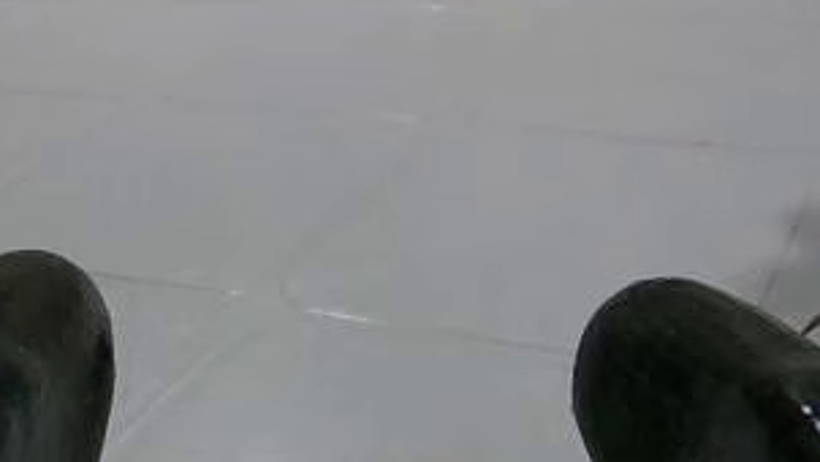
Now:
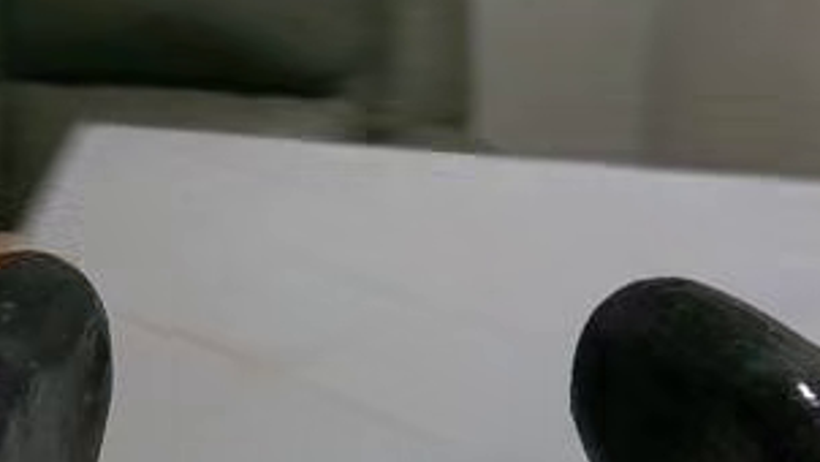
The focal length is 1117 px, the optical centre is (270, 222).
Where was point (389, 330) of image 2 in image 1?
[48, 28]
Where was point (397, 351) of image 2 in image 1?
[55, 42]
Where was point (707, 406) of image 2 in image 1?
on the gripper
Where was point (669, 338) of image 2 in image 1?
on the gripper
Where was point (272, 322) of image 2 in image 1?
out of view
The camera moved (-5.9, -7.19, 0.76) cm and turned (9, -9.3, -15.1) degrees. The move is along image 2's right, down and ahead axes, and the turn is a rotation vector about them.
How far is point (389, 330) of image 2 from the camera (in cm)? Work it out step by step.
Same point in image 1: (48, 28)
Lens distortion: small
Corrected for the turn = (48, 28) rotated by (-9, 9.3, 15.1) degrees = (266, 180)
Parallax in y = 180 − 330 = -150 px
Pixels from centre = 180 − 222 = -42 px
Depth = (focal length × move down − pixels from centre × move ahead) ÷ parallax = (1117 × (-7.19) − (-42) × 0.76) ÷ (-150) = (-8031.23 − (-31.92)) ÷ (-150) = -7999.31 ÷ (-150) = 53.3 cm
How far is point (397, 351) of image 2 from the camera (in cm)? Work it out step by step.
Same point in image 1: (55, 42)
Lens distortion: small
Corrected for the turn = (55, 42) rotated by (-9, 9.3, 15.1) degrees = (269, 194)
Parallax in y = 194 − 351 = -157 px
Pixels from centre = 194 − 222 = -28 px
Depth = (focal length × move down − pixels from centre × move ahead) ÷ parallax = (1117 × (-7.19) − (-28) × 0.76) ÷ (-157) = (-8031.23 − (-21.28)) ÷ (-157) = -8009.95 ÷ (-157) = 51.0 cm
